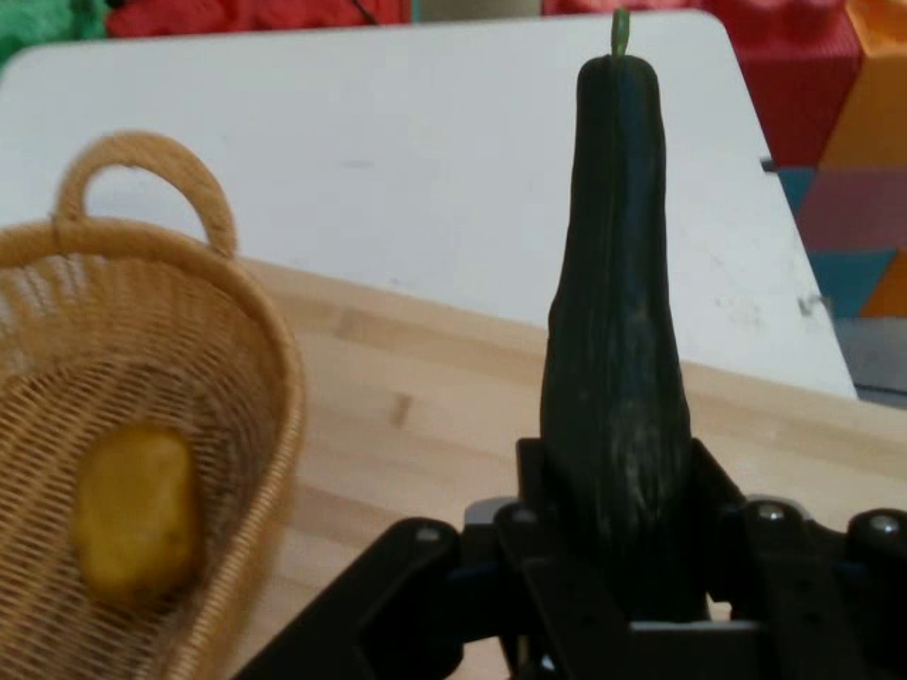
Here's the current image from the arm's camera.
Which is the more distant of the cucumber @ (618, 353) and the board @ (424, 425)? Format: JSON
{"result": "board"}
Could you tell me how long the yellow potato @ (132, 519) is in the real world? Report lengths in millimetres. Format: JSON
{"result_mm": 87}
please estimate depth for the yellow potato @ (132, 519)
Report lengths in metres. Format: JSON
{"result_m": 0.384}
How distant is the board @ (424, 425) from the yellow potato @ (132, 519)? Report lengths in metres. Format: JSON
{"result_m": 0.161}
